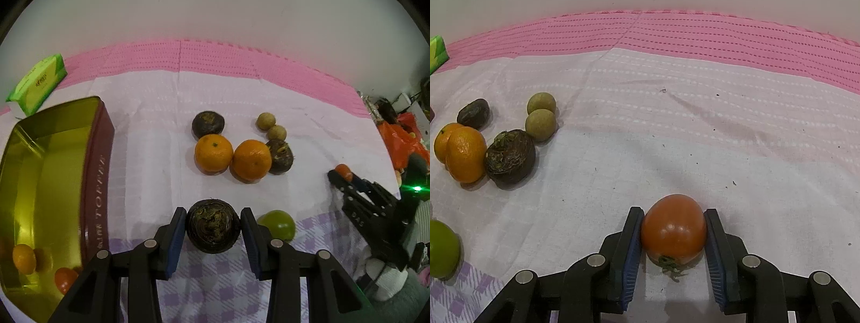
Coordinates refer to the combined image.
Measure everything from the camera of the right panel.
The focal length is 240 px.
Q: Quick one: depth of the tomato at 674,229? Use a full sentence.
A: The range from the camera to the tomato at 674,229 is 9.5 cm.
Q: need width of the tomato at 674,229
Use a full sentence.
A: The tomato at 674,229 is roughly 2.8 cm across.
